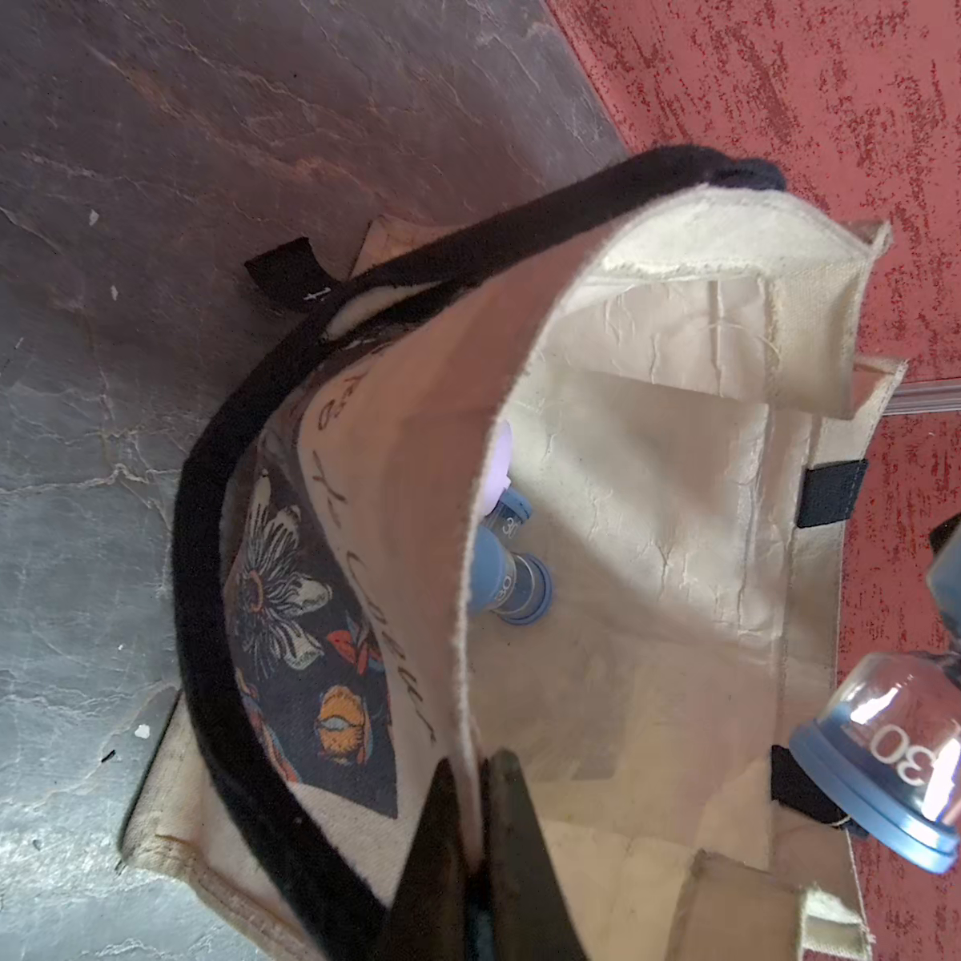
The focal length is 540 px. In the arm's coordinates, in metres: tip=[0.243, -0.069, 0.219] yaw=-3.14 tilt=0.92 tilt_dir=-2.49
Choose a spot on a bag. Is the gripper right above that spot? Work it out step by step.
Bag: at (660, 462)
Where the gripper would land: (138, 609)
Gap right in the image: about 0.276 m
Gap up in the image: about 0.068 m
Image right, in the arm's axes = (cos(yaw), sin(yaw)) = (cos(-3.14), sin(-3.14)) = (-1.000, -0.002)
Image up, in the arm's axes = (-sin(yaw), cos(yaw)) = (0.002, -1.000)
Move = gap right * image right + gap up * image up = 0.276 * (-1.000, -0.002) + 0.068 * (0.002, -1.000) = (-0.276, -0.069) m
New position = tip + move = (0.243, -0.069) + (-0.276, -0.069) = (-0.033, -0.138) m
Length of the move = sqrt((-0.276)^2 + (-0.069)^2) = 0.284 m
Lined up (within 0.02 m)? 0.284 >= 0.02, so no
